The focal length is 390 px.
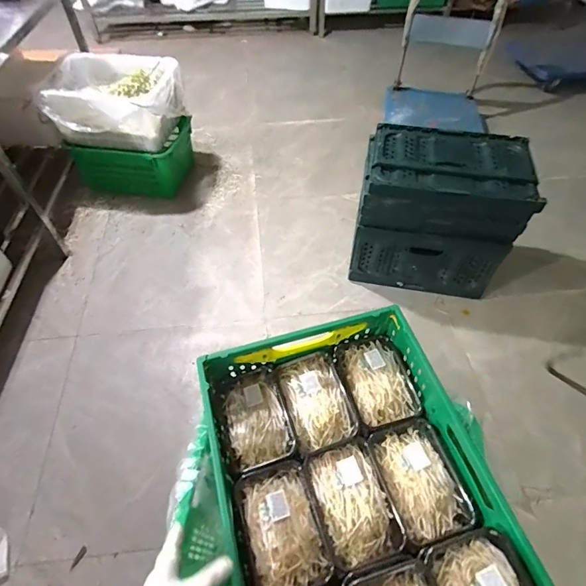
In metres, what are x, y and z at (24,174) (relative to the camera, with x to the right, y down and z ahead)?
(-1.522, -0.674, 2.182)

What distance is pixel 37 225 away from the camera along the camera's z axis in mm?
1839

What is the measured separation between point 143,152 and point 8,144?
0.710 m

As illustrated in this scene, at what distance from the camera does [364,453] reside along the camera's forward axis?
2.221ft

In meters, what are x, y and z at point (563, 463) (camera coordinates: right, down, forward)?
(0.955, 0.599, 1.358)

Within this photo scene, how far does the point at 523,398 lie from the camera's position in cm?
145.4

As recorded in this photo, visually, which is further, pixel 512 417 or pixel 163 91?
pixel 163 91

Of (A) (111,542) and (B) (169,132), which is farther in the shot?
(B) (169,132)

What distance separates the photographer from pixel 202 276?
6.084ft

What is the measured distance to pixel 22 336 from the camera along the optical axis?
161.0cm

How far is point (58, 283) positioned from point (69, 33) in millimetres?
1502

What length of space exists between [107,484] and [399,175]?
1489 mm

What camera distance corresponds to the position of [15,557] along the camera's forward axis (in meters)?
1.156

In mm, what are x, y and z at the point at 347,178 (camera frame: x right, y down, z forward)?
(318, -665, 2242)

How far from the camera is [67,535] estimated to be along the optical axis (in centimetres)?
121.0

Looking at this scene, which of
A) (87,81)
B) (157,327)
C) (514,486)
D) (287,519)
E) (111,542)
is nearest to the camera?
(287,519)

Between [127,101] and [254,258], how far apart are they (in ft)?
3.240

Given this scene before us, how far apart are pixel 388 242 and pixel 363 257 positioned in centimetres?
13.9

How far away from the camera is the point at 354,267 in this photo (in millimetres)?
1762

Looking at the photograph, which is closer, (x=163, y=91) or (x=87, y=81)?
(x=163, y=91)

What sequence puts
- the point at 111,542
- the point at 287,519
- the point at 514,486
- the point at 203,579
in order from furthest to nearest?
the point at 514,486
the point at 111,542
the point at 287,519
the point at 203,579

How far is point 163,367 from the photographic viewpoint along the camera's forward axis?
1524 millimetres

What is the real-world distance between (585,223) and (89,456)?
8.276 ft
